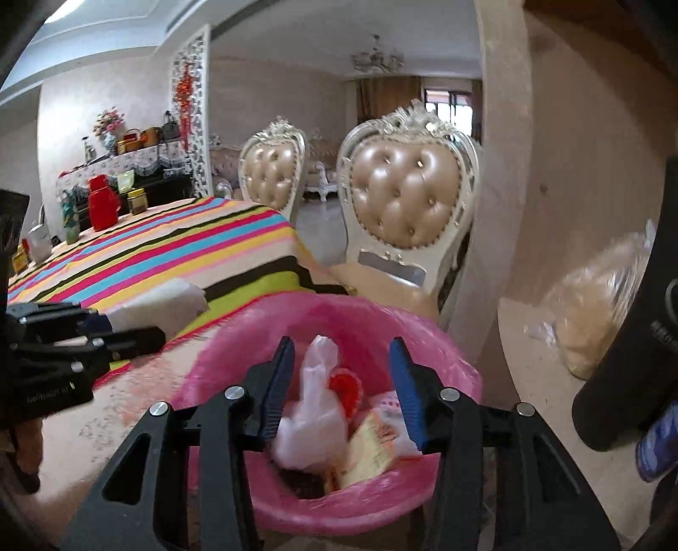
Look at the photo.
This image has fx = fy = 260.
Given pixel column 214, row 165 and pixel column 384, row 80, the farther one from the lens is pixel column 384, row 80.
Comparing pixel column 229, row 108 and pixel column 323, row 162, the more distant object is pixel column 323, row 162.
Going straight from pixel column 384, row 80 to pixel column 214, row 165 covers 12.9 ft.
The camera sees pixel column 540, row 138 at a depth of 0.6 ft.
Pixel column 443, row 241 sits 2.6 ft from the camera.
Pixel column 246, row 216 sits 2.2 ft from the camera.
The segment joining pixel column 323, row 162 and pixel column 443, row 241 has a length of 14.2 ft.
